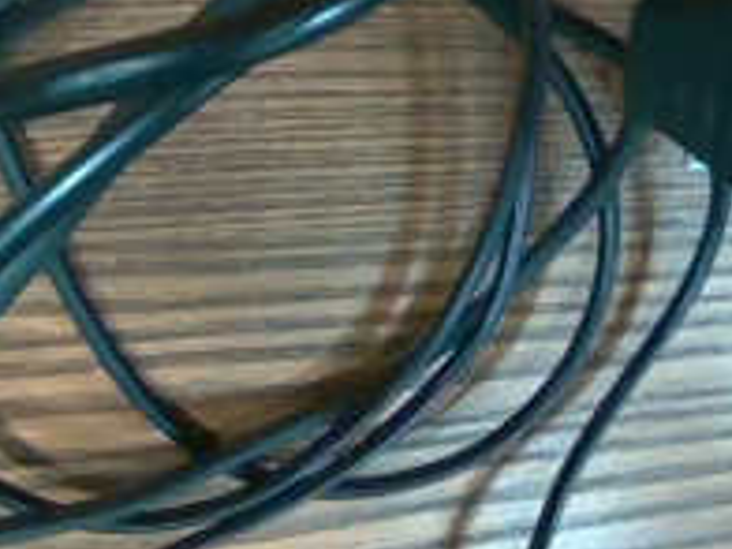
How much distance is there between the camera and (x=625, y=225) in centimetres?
20.9

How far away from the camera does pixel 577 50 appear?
0.630 feet

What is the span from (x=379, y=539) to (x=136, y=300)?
6.6 cm

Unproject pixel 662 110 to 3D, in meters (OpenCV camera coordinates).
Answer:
(0.035, -0.020, 0.145)

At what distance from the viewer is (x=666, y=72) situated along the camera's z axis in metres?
0.14

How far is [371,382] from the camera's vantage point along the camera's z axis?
0.660 feet

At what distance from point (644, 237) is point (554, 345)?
2.4cm

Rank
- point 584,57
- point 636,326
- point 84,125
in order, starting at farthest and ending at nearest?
point 636,326 > point 584,57 > point 84,125

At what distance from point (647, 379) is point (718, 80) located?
0.10m

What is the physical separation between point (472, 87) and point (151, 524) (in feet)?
0.28

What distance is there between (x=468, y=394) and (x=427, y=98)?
0.177 feet

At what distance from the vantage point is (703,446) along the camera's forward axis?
9.30 inches

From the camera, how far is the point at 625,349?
0.22 m

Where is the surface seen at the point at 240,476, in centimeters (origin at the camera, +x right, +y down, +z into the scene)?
(-2.1, 3.3, 19.9)

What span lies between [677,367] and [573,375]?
2.5 centimetres

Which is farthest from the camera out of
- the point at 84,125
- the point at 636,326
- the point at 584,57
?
the point at 636,326

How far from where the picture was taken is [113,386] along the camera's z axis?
7.31 inches

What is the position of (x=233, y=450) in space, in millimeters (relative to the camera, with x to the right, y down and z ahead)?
(-21, 28, 195)

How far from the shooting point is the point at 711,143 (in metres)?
0.14

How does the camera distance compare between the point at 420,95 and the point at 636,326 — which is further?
the point at 636,326

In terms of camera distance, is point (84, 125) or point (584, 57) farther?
point (584, 57)

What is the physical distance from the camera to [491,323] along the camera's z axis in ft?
0.66
